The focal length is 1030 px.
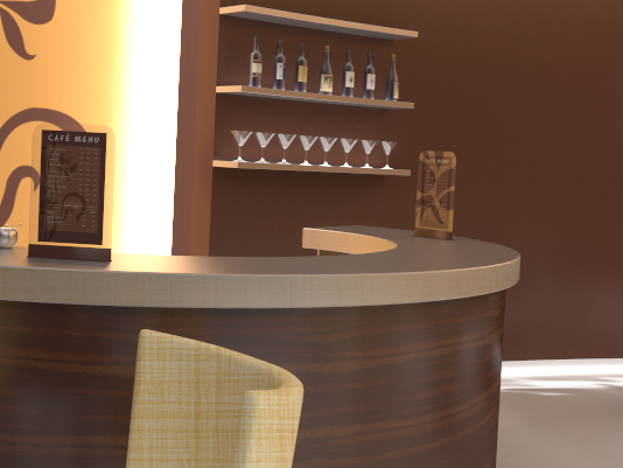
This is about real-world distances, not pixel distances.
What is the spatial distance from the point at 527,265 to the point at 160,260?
438 cm

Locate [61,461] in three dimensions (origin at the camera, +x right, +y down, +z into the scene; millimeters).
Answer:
(-717, 655, 3075)

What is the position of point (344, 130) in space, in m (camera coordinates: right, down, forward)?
(0.21, -0.65, 6.50)

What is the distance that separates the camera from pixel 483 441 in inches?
152

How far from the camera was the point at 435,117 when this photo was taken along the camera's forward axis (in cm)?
683

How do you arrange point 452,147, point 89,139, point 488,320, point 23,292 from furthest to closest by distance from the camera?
1. point 452,147
2. point 488,320
3. point 89,139
4. point 23,292

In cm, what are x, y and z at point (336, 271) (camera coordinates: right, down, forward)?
(8, 12, 322)

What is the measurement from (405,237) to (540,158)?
2.66 meters

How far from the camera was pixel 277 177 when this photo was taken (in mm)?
6258

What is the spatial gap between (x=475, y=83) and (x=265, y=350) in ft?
13.9

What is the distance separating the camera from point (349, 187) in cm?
656

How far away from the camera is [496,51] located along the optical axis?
6977mm

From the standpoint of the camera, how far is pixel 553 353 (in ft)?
24.1

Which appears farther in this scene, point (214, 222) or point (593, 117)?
point (593, 117)

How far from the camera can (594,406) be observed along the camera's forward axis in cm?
635

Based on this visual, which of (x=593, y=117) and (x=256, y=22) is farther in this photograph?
(x=593, y=117)

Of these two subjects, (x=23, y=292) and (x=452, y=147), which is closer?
(x=23, y=292)

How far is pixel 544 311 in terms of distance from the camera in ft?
23.9

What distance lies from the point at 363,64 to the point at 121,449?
3.95 metres

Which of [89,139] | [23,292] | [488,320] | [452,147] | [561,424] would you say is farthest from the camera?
[452,147]

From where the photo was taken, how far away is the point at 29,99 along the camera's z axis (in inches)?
235

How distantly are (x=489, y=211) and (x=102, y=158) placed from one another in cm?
428

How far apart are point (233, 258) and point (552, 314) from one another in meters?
4.33
